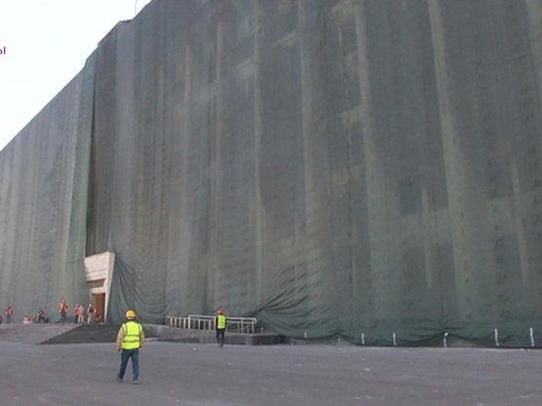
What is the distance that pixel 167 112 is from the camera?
32818mm

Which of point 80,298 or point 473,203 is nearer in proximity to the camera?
point 473,203

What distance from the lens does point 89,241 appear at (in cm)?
3873

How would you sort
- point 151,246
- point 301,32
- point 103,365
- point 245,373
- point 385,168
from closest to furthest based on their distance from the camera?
point 245,373
point 103,365
point 385,168
point 301,32
point 151,246

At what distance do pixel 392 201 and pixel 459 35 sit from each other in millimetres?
5698

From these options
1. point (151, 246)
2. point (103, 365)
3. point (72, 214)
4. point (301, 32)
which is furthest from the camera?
point (72, 214)

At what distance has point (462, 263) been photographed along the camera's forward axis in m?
17.1

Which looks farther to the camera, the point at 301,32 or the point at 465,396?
the point at 301,32

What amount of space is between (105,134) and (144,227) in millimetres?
9442

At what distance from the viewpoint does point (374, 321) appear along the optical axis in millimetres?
19276

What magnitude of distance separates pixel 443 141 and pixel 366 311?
6.23m

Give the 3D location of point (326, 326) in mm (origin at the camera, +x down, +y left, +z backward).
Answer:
(4522, -2003, -20966)

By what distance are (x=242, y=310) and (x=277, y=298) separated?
2508 millimetres

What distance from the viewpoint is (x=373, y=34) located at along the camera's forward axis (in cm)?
2128

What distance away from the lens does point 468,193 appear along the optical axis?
17340 millimetres

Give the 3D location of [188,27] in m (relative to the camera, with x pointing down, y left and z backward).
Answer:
(-10.04, 4.70, -32.33)

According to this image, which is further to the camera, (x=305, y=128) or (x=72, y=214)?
(x=72, y=214)

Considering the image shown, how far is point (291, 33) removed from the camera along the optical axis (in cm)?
2507

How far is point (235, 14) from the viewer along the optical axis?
2871cm

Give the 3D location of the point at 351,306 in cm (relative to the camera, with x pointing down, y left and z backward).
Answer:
(362, -280, -2012)

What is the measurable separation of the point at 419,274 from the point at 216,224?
464 inches

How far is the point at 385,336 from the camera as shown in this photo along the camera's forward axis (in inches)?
740

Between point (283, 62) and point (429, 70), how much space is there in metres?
7.78
